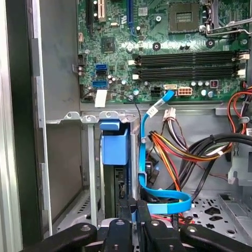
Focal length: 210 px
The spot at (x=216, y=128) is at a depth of 12.4 inches.
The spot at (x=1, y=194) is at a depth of 15.1 inches.
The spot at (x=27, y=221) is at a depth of 7.2 inches.
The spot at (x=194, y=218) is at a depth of 10.5 inches.
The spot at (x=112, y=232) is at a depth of 3.9 inches.
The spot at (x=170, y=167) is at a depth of 10.3 inches.
